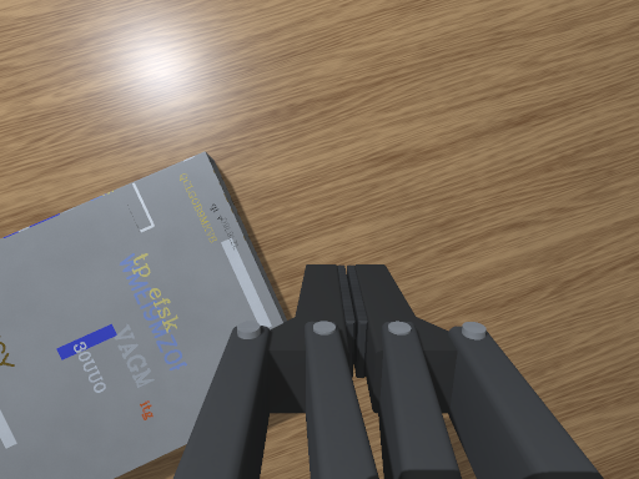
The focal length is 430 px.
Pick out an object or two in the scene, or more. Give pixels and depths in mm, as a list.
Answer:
- book (121,322): 264 mm

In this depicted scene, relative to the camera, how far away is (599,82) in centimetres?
32.4

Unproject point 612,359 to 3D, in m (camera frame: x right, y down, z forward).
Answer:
(0.225, 0.093, 0.329)

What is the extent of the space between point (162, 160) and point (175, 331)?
0.119m

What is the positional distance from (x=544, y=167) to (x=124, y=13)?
32.2cm

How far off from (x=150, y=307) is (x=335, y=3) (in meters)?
0.245

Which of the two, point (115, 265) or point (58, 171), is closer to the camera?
point (115, 265)

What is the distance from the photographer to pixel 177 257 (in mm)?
266

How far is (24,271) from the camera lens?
0.850ft

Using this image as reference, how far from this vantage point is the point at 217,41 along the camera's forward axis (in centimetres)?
30.0

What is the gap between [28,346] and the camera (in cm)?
26.0

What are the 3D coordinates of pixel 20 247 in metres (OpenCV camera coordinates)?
(-0.181, 0.005, 0.258)

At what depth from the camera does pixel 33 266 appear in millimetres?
259

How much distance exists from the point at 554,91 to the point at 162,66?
0.942ft

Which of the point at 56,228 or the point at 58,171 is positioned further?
the point at 58,171

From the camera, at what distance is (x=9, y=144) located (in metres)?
0.290

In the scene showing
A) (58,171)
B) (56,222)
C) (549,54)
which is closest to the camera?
(56,222)

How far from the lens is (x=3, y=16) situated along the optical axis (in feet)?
0.946
